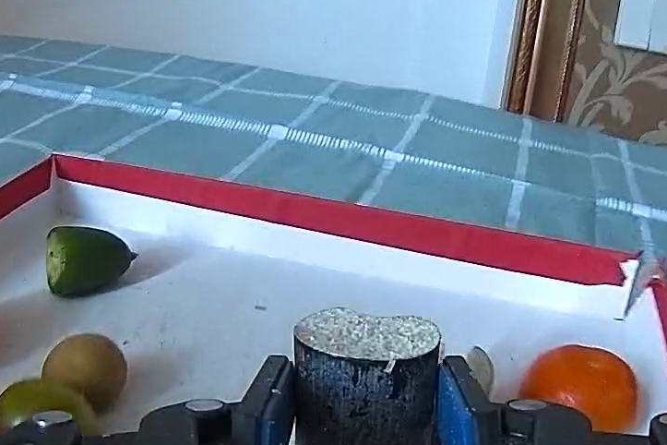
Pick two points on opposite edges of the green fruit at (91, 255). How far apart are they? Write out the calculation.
Real size ≈ 2.9 cm
Edge pixels: (91, 227), (91, 293)
Apparent size = 293 - 227 = 66 px
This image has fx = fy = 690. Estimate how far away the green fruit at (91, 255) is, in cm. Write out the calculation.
Depth = focal length * real size / apparent size = 690 * 2.9 / 66 = 30.3 cm
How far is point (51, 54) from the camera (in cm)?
66.9
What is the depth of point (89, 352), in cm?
22.1
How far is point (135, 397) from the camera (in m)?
0.240
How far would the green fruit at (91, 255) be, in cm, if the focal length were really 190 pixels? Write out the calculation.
Depth = focal length * real size / apparent size = 190 * 2.9 / 66 = 8.3 cm
